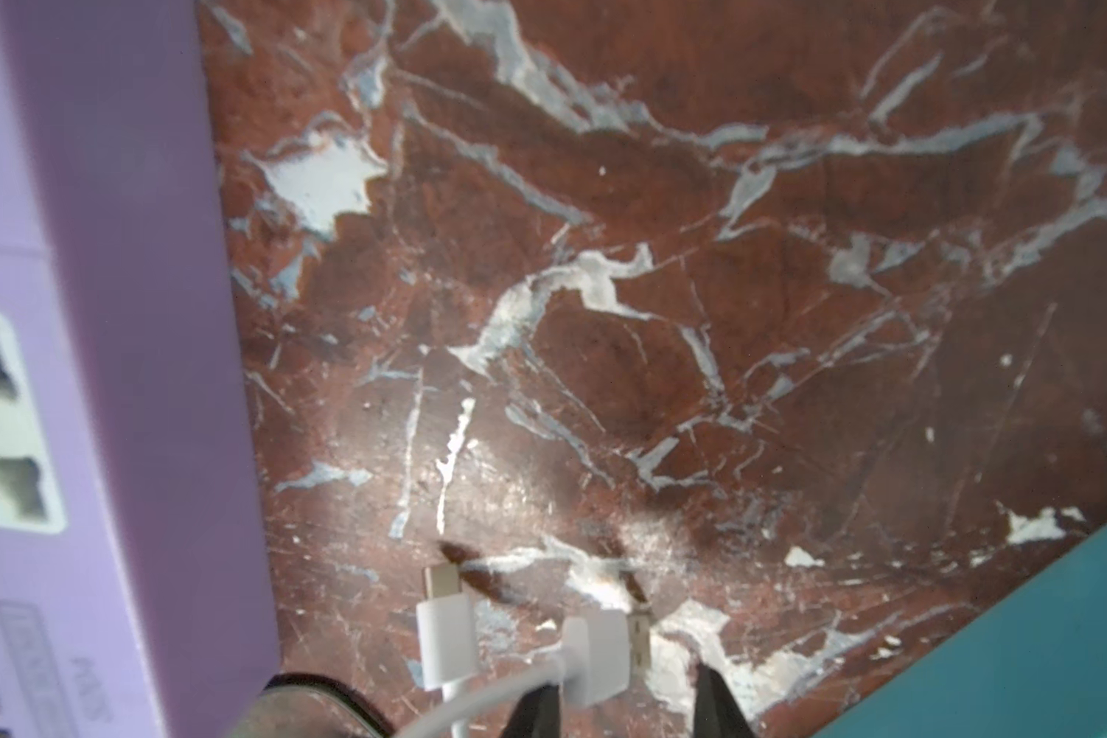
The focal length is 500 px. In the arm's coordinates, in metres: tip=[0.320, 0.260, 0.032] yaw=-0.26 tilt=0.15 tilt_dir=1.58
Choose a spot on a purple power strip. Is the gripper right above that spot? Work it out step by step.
Purple power strip: pixel (84, 388)
Where the gripper would land: (628, 634)
Error right in the image ≈ -0.078 m
Error up in the image ≈ 0.057 m
Image right, in the arm's axes = (cos(yaw), sin(yaw)) = (cos(-0.26), sin(-0.26)) = (0.966, -0.257)
Image up, in the arm's axes = (-sin(yaw), cos(yaw)) = (0.257, 0.966)
Move = error right · image right + error up · image up = -0.078 · (0.966, -0.257) + 0.057 · (0.257, 0.966) = (-0.061, 0.075) m
New position = tip + move = (0.320, 0.260) + (-0.061, 0.075) = (0.259, 0.335) m
Distance to move = √((-0.061)² + 0.075²) = 0.097 m
Lined up (within 0.02 m)? 0.097 ≥ 0.02, so no
